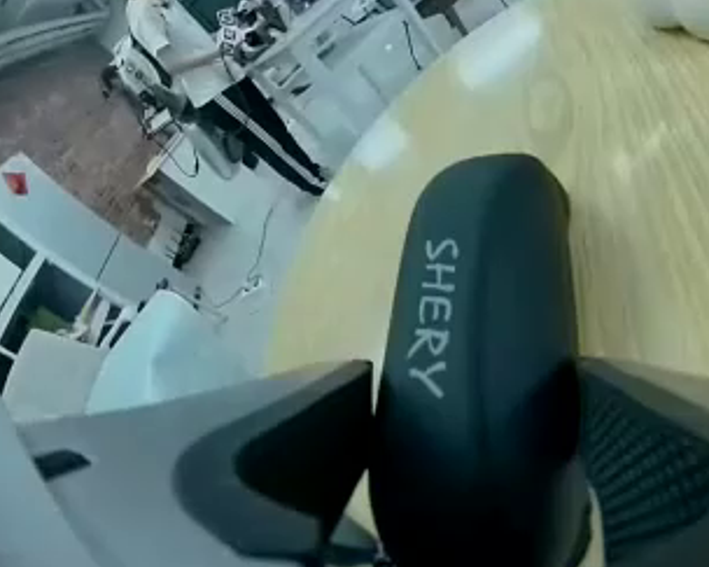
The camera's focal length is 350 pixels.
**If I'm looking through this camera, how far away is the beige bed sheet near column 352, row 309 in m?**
not in frame

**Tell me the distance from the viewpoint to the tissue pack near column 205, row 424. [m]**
not in view

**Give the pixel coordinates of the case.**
column 476, row 365

